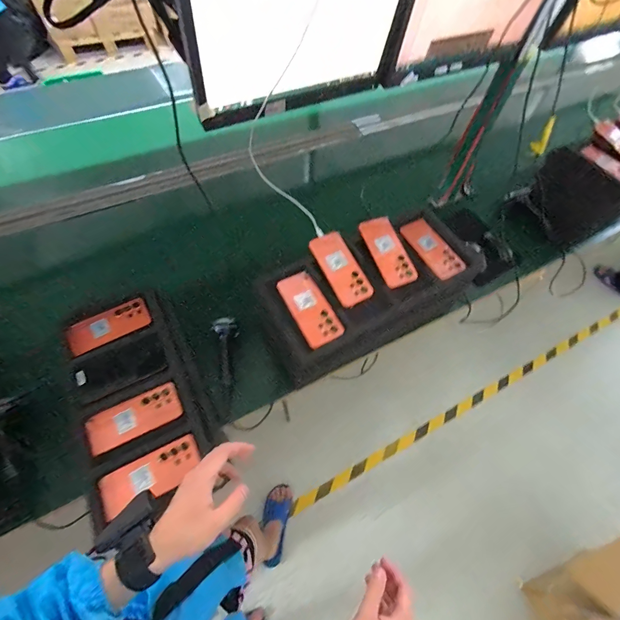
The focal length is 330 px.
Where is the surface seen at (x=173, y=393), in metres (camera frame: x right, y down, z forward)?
(-0.291, 0.178, 0.701)

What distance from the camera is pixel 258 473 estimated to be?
146.8 centimetres

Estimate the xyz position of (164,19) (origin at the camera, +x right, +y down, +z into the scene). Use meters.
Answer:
(-0.231, -0.462, 0.524)

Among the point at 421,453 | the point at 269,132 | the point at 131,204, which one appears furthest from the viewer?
the point at 421,453

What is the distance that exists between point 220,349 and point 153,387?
0.553 ft

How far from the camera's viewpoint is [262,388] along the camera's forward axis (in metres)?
0.791

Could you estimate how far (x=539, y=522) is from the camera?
4.375 ft

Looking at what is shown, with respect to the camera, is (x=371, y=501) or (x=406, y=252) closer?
(x=406, y=252)

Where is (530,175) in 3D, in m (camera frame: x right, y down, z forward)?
(0.697, -0.427, 1.043)

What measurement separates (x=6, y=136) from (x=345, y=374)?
1773mm

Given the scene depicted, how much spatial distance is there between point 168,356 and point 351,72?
706 mm

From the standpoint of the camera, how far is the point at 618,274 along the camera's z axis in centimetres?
202.5

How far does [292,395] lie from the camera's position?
1.593m

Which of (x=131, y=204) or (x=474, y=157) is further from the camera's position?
(x=131, y=204)

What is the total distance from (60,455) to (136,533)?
37.9 cm

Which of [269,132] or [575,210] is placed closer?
[575,210]

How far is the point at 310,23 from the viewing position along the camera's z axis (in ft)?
1.675

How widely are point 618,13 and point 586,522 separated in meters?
1.617

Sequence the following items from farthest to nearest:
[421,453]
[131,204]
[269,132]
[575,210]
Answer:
[421,453] → [269,132] → [131,204] → [575,210]

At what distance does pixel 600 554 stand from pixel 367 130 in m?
1.891

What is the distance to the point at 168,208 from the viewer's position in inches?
45.97

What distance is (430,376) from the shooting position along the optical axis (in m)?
1.544

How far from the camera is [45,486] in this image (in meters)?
0.619
